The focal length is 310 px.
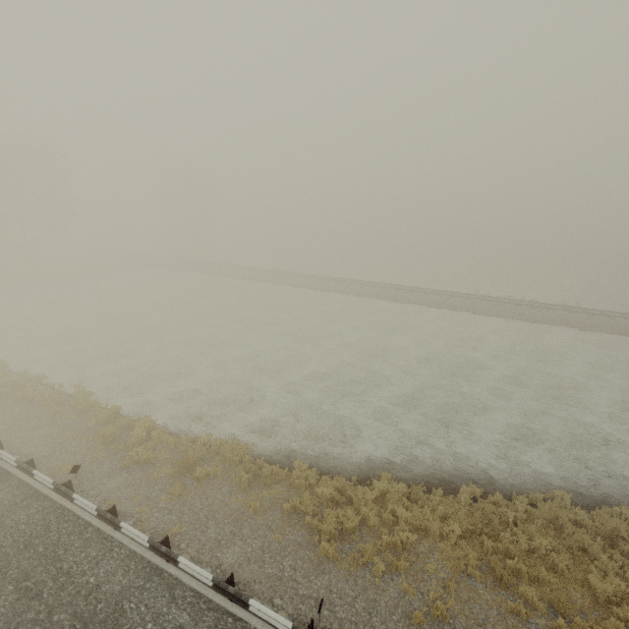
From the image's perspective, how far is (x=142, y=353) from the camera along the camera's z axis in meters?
21.0

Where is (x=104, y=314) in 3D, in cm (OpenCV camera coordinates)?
(-1873, 4, 2808)

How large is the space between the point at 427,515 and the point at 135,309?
2967 centimetres

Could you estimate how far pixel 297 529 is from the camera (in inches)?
361

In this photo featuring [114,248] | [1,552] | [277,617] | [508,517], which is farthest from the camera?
[114,248]

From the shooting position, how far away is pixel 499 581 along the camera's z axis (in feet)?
25.6

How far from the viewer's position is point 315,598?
7562 mm

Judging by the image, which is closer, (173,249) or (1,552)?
(1,552)

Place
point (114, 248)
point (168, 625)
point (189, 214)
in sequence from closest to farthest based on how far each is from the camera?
point (168, 625) < point (189, 214) < point (114, 248)

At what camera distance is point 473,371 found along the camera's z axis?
19.6 metres

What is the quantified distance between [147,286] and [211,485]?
111 ft

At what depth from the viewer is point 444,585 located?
25.9 feet

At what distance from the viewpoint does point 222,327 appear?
26.1 m

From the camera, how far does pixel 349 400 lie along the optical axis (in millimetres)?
16375

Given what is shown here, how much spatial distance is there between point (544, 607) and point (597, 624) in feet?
3.46

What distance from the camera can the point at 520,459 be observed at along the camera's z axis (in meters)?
12.5

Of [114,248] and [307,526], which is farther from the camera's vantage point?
[114,248]

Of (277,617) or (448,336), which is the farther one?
(448,336)
